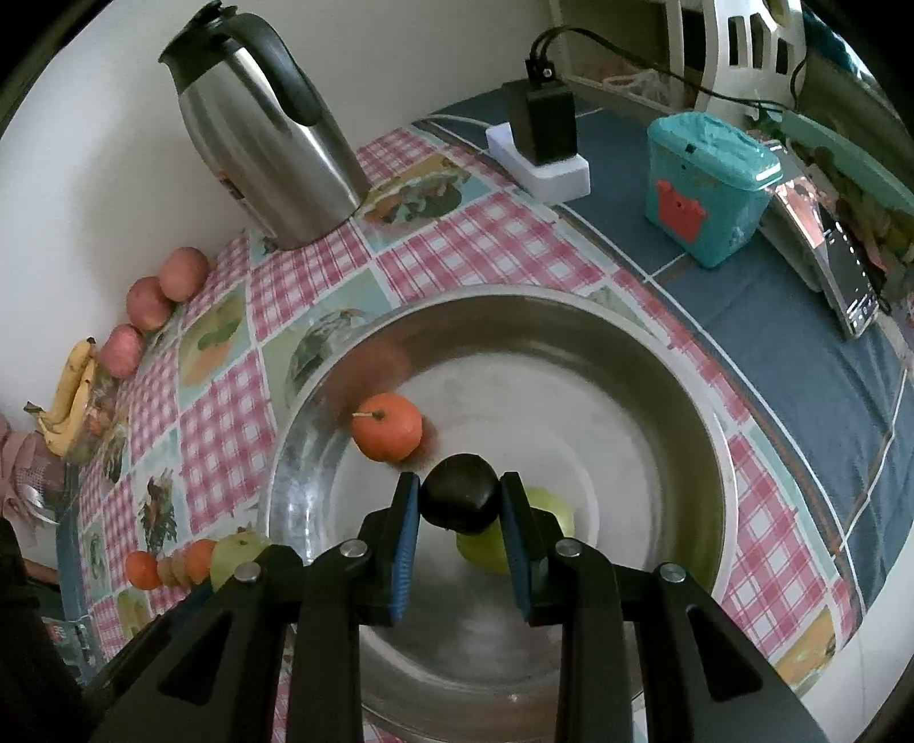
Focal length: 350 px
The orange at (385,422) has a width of 3.6 cm.
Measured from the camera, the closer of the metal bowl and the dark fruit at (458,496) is the dark fruit.
